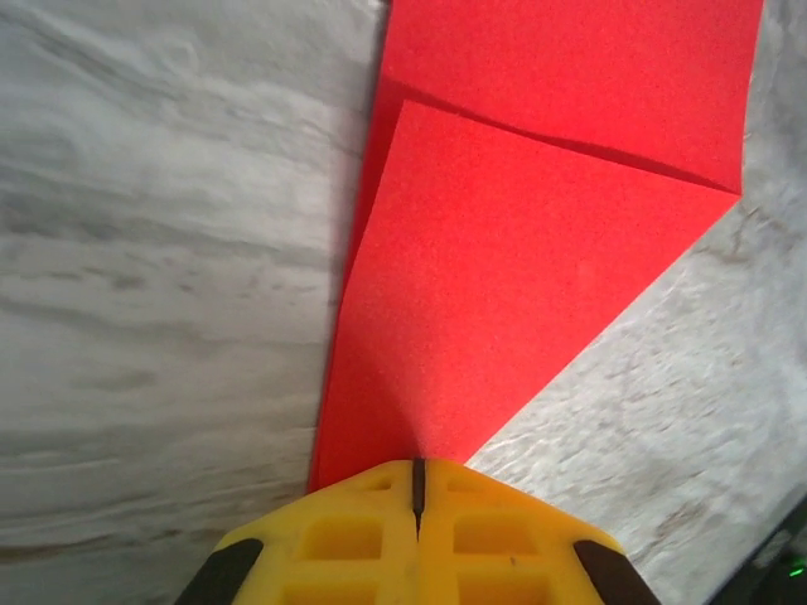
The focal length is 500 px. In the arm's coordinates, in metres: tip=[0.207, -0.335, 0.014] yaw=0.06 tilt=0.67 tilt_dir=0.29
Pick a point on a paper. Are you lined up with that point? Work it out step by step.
Paper: at (505, 279)
Where the gripper would land if lowered vertically: (408, 482)
Offset right in the picture ≈ 0.019 m
Offset up in the picture ≈ 0.038 m
Picture right, in the arm's axes = (cos(yaw), sin(yaw)) = (cos(0.06), sin(0.06)) = (0.998, 0.060)
Picture up, in the arm's axes = (-sin(yaw), cos(yaw)) = (-0.060, 0.998)
Move = offset right * picture right + offset up * picture up = 0.019 * (0.998, 0.060) + 0.038 * (-0.060, 0.998) = (0.017, 0.039) m
Goal = tip + move = (0.207, -0.335) + (0.017, 0.039) = (0.224, -0.296) m
Distance to move = sqrt(0.017^2 + 0.039^2) = 0.043 m
Lined up (within 0.02 m)? 0.043 >= 0.02, so no
